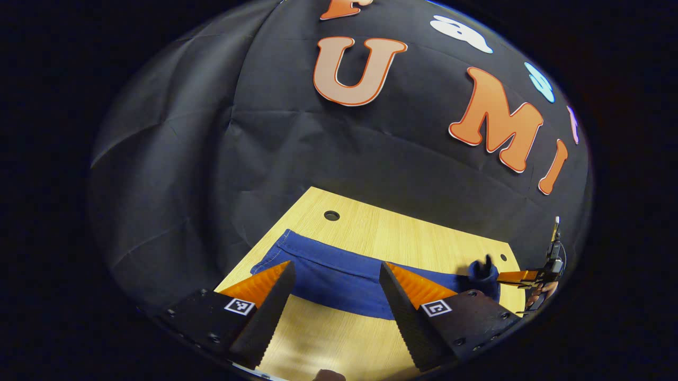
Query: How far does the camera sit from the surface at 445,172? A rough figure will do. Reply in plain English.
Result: It's about 19 inches away.
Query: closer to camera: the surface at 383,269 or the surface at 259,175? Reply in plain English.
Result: The surface at 383,269 is nearer the lens.
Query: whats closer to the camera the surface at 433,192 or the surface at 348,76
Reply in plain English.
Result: That's the surface at 348,76.
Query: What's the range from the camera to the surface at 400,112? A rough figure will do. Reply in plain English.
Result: Looks like 16 inches.
